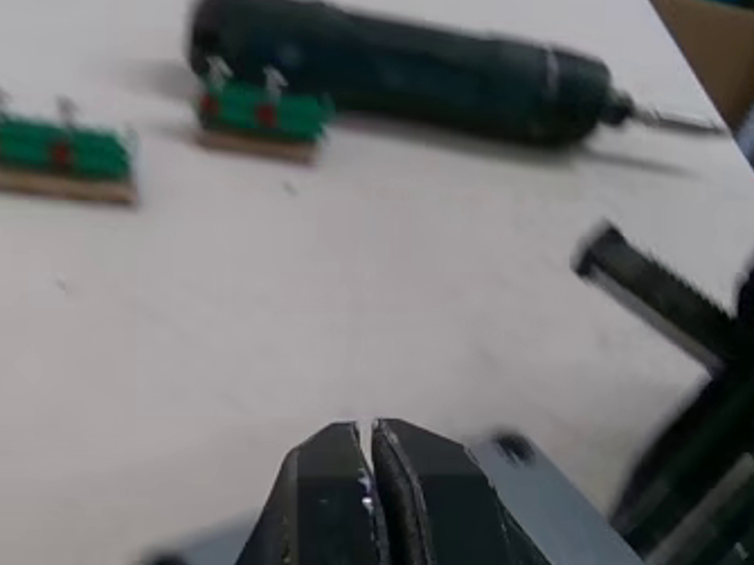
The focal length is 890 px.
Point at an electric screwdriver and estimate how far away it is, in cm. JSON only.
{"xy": [485, 86], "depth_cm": 34.5}
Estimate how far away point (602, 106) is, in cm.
35.2
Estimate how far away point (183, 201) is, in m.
0.282
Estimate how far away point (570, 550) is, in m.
0.141
